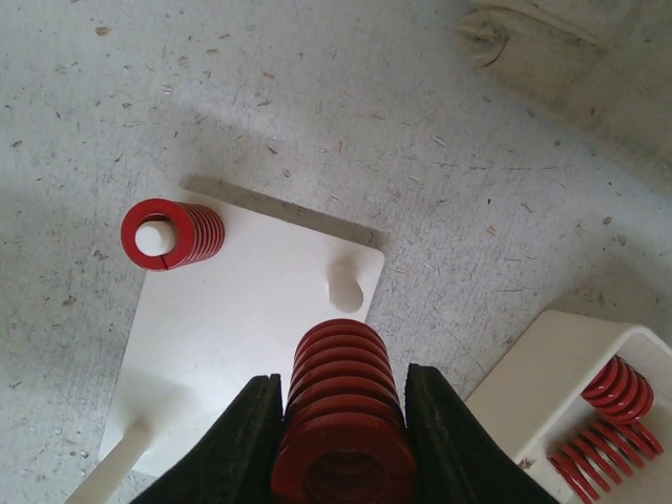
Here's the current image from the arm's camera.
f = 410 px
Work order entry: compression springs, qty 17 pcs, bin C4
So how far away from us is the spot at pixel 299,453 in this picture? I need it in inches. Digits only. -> 3.0
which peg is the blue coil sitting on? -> No blue coil, it's red.
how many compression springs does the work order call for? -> The work order calls for 17 pcs.
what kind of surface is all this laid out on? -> It's a scuffed, speckled grey surface with scratches and small brown marks.
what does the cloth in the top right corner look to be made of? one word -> Canvas
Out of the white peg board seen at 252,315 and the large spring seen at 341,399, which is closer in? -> large spring
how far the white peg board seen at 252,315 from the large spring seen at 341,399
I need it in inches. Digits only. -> 6.0
